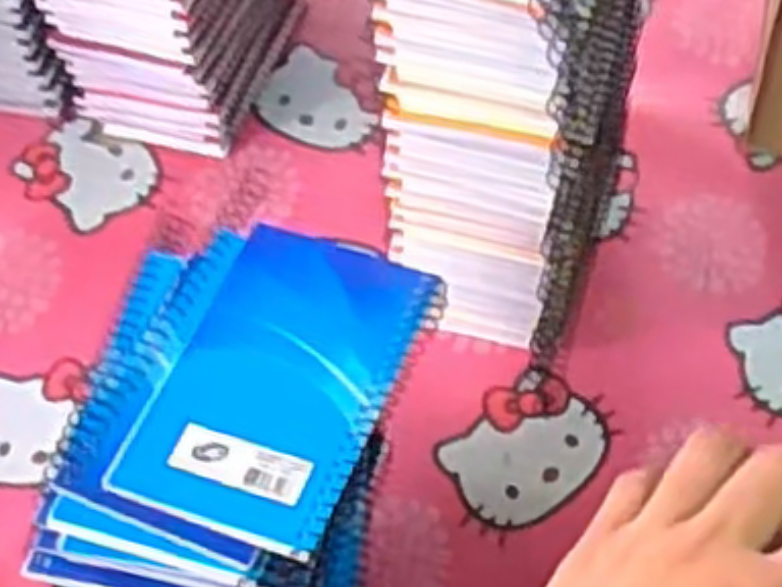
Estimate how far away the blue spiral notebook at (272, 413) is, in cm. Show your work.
Opposite edges: (340, 243), (208, 530)
Real size ≈ 12.0 cm
Size in the image = √((340 - 208)² + (530 - 243)²) = 316 px
Focal length ≈ 1330 px
Distance = focal length × real size / size in the image = 1330 × 12.0 / 316 = 50.5 cm
